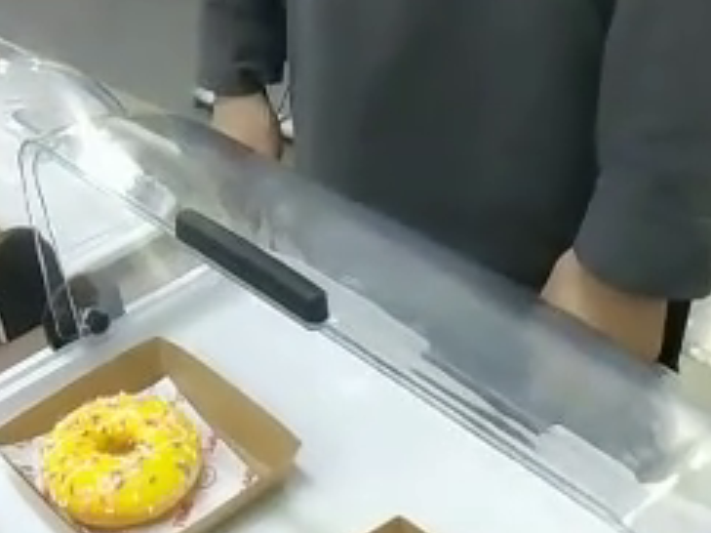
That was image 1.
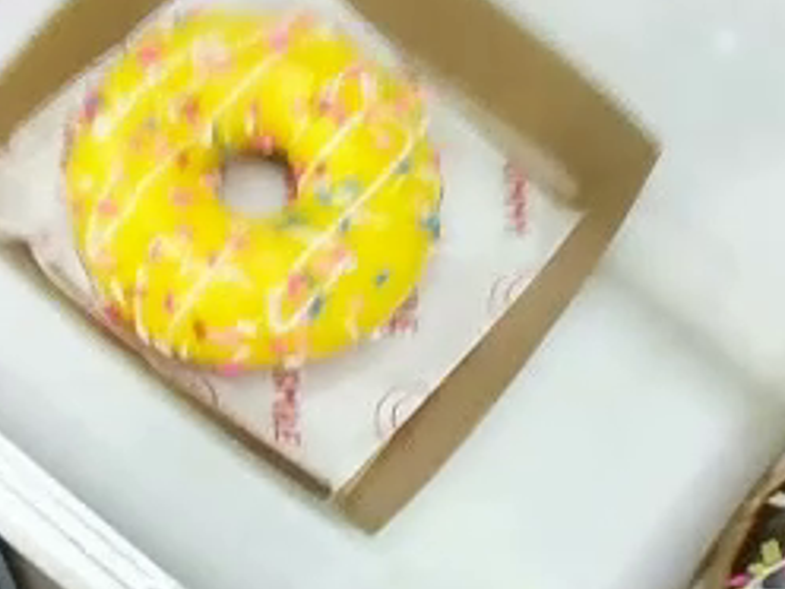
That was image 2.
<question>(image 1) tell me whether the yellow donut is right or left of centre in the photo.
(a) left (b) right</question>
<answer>a</answer>
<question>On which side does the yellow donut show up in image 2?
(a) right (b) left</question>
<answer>b</answer>
